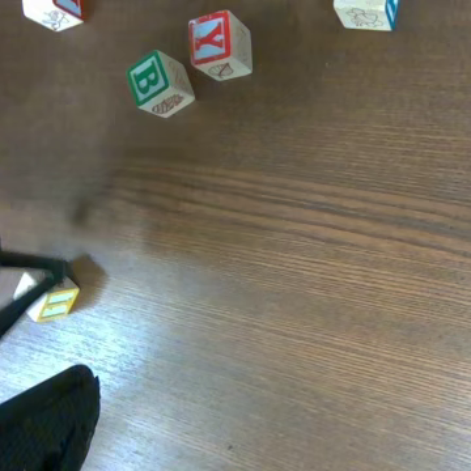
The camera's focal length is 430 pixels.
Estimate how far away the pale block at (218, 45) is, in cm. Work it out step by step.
Real size ≈ 4.2 cm
Edge pixels: (190, 49), (251, 42)
Size in the image = √((251 - 190)² + (49 - 42)²) = 61 px
Depth = focal length · real size / size in the image = 430 · 4.2 / 61 = 29.6 cm
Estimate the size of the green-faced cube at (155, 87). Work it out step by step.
Real size ≈ 4.4 cm
Edge pixels: (135, 100), (185, 69)
Size in the image = √((185 - 135)² + (100 - 69)²) = 59 px
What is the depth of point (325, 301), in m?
0.282
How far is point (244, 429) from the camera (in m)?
0.302
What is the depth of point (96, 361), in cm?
34.6
